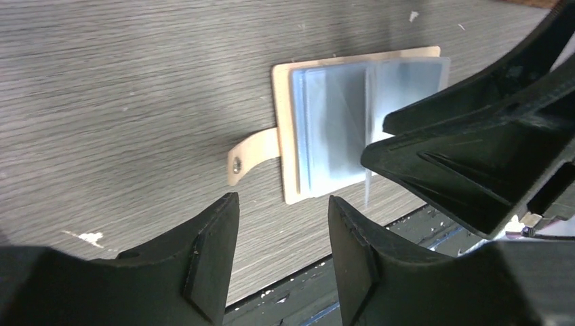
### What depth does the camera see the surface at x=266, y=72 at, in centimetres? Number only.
19.2

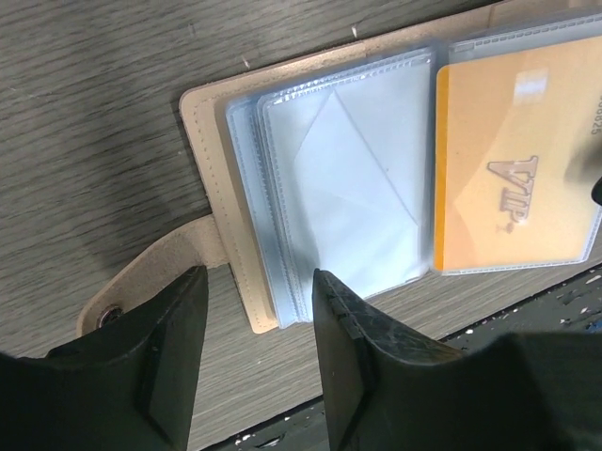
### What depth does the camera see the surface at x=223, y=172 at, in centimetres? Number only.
12.9

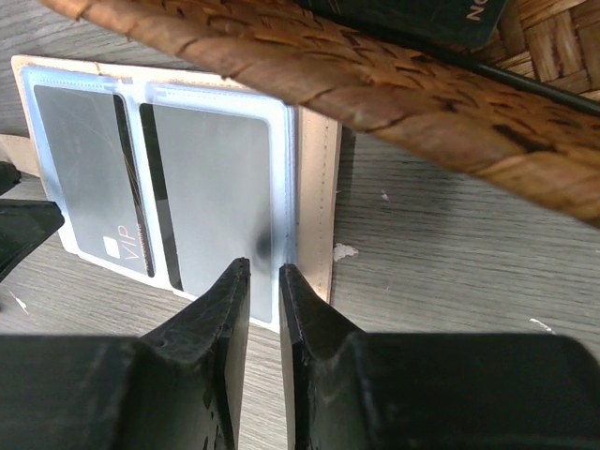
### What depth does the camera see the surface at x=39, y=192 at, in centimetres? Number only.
21.8

